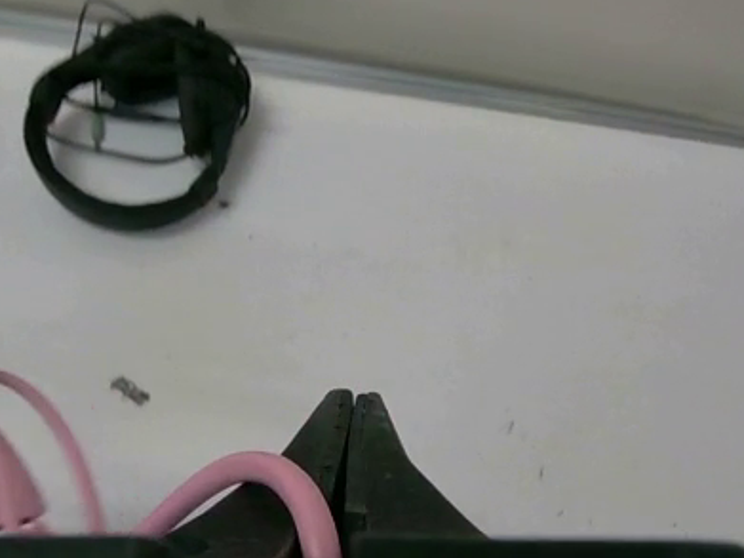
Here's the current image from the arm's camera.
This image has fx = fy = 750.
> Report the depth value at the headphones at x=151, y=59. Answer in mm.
about 581 millimeters
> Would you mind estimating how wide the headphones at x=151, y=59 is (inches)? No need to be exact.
about 7 inches
